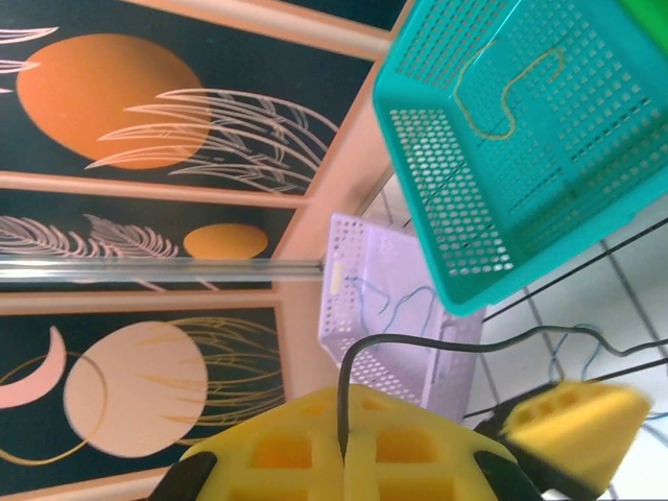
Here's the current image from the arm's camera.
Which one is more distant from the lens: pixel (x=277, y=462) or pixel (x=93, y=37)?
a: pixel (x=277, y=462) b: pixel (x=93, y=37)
b
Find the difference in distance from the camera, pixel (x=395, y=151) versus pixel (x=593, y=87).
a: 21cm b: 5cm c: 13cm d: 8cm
c
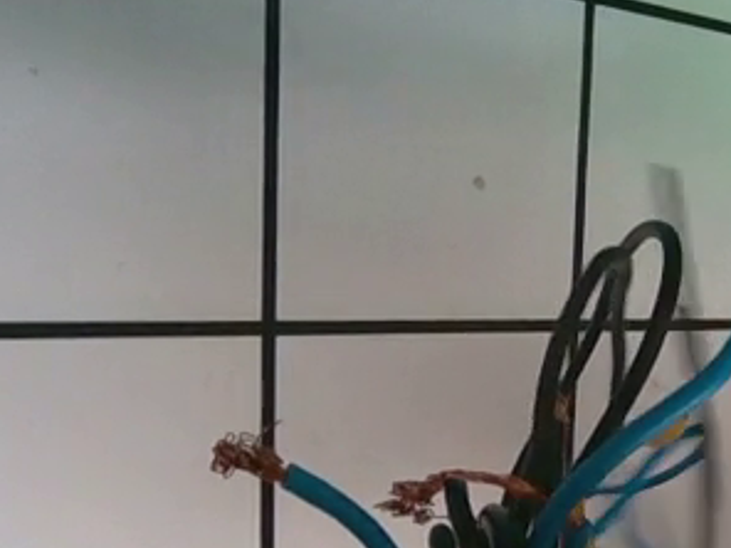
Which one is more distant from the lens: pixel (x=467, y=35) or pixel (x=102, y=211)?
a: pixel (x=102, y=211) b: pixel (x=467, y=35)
b
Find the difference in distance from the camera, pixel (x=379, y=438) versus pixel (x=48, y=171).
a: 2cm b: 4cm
b
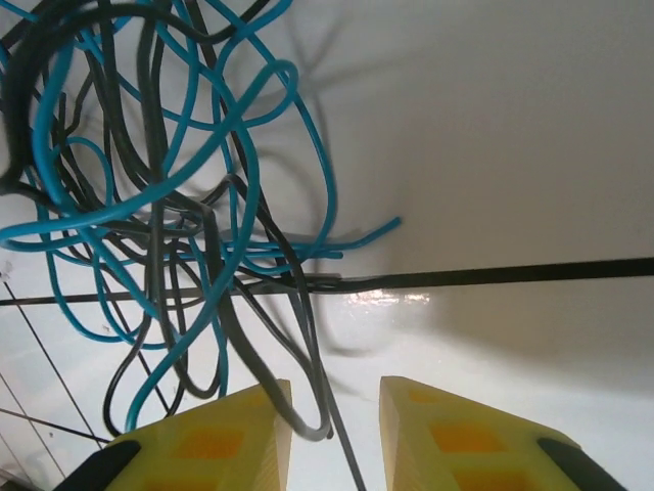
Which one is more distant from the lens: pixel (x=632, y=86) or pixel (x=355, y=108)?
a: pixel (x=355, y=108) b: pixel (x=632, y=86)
a
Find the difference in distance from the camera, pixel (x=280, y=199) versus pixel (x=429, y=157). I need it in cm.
2cm.
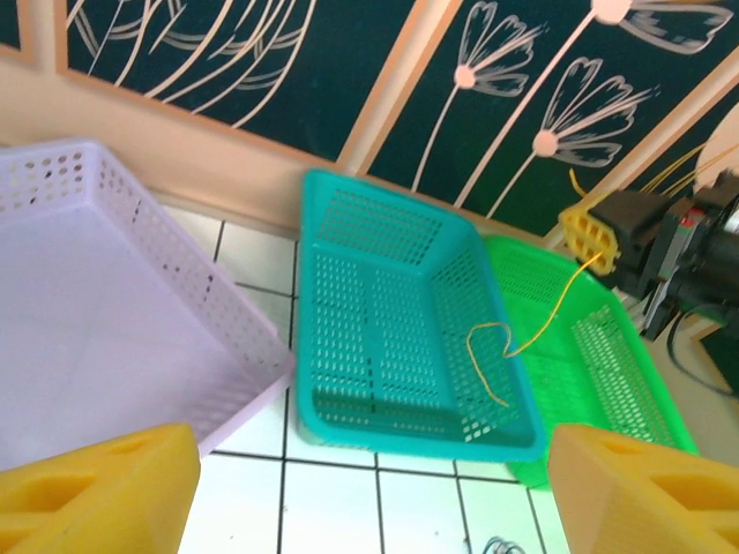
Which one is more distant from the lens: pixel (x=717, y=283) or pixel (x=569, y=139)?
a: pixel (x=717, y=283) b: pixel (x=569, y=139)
b
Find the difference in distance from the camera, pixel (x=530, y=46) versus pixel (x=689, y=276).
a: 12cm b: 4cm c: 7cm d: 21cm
d
